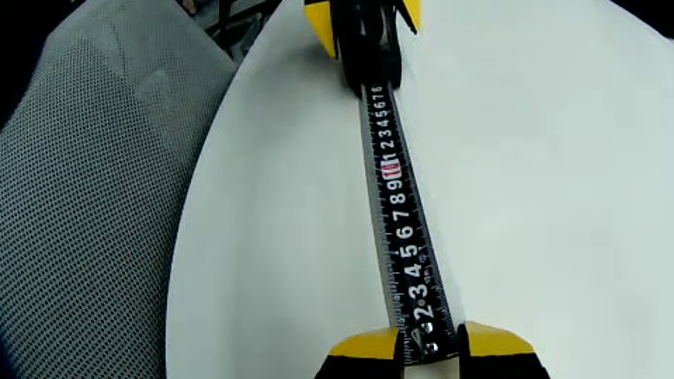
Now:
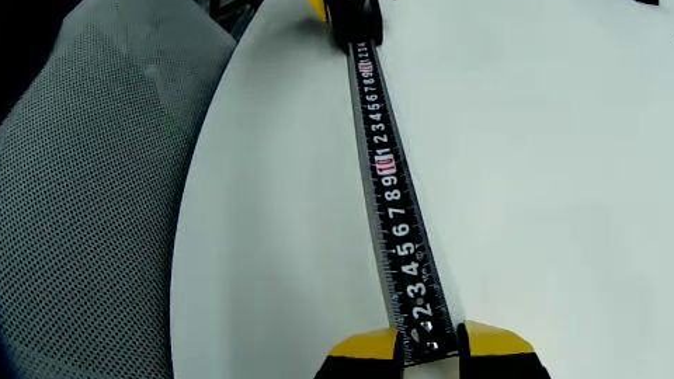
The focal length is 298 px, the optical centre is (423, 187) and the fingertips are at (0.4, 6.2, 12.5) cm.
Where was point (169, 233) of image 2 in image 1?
[166, 258]
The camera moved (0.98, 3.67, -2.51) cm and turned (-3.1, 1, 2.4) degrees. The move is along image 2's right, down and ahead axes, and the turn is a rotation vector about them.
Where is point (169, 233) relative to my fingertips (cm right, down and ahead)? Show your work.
Match in image 1: (166, 258)
Lens distortion: too large to triangulate
Estimated depth ≈ 17.9 cm
Right of the camera ≈ -21.2 cm
Down from the camera ≈ 3.8 cm
Offset = (right, down, depth) - fingertips = (-21.2, 3.8, 17.9) - (0.4, 6.2, 12.5) = (-21.6, -2.4, 5.4) cm
Between the fingers? no
